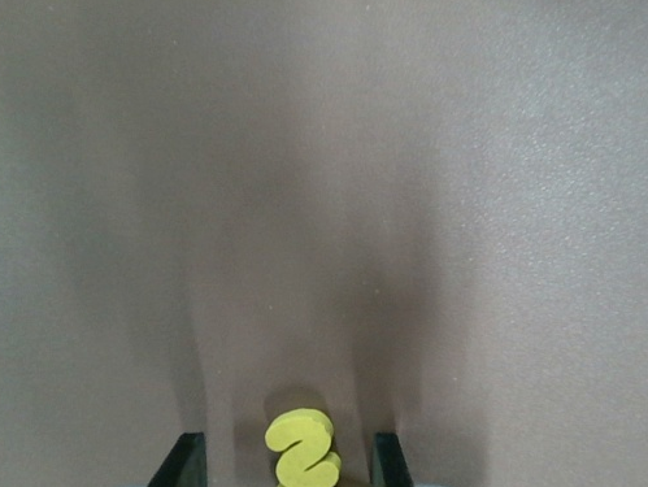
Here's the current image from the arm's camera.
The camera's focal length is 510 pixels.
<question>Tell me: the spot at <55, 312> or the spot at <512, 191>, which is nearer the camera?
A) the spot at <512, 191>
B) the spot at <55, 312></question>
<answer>A</answer>
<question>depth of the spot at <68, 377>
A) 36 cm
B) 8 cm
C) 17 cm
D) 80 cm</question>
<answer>C</answer>
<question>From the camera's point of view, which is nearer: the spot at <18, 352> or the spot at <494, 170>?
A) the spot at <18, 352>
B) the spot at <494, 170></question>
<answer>B</answer>
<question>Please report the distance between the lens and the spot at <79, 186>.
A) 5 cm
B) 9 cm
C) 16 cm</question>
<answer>C</answer>
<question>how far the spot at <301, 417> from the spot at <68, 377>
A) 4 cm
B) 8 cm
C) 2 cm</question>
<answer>B</answer>
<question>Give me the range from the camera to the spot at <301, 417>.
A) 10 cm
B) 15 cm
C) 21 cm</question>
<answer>B</answer>
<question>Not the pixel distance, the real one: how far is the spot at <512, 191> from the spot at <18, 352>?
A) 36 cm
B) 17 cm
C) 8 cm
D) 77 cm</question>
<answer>B</answer>
